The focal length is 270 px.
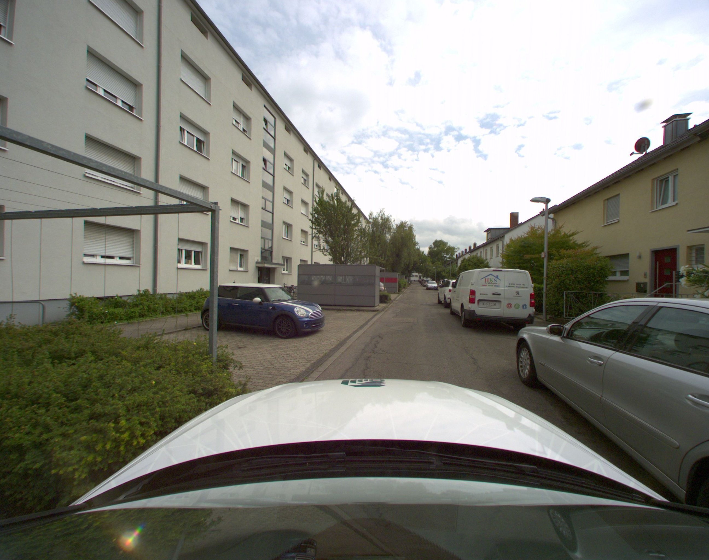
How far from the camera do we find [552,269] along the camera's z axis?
30.9 feet

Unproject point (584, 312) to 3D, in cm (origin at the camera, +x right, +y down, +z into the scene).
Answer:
(240, 36, 284)

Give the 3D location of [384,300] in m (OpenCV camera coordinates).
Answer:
(1.66, 1.42, 17.62)

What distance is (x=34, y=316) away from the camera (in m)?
7.47

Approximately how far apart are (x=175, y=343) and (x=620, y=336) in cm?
450

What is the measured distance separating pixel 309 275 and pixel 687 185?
50.3 ft

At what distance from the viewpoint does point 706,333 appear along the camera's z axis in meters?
1.63

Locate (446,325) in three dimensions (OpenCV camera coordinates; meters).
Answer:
(2.87, 1.54, 8.75)

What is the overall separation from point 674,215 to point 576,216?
597cm

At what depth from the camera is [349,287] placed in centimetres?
1460

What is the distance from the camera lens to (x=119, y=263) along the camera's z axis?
9559 mm

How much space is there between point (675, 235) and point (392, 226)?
37606 millimetres

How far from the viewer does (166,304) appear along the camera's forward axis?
10033 mm

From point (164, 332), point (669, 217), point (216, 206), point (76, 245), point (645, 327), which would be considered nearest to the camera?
point (645, 327)

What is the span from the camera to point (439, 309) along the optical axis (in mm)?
13407

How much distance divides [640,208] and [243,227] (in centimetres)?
1922

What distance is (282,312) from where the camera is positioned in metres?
7.23

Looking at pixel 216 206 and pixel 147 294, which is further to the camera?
pixel 147 294

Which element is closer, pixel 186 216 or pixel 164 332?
pixel 164 332

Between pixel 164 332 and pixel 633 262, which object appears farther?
pixel 633 262

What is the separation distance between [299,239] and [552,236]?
1878 cm

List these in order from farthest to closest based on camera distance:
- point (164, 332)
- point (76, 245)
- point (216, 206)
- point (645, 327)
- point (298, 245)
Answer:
point (298, 245) → point (76, 245) → point (164, 332) → point (216, 206) → point (645, 327)

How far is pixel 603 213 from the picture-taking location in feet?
41.5
